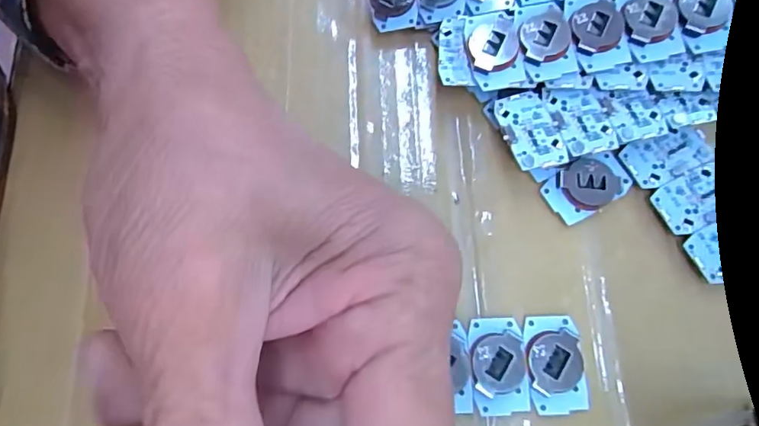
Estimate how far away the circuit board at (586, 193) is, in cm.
19.0
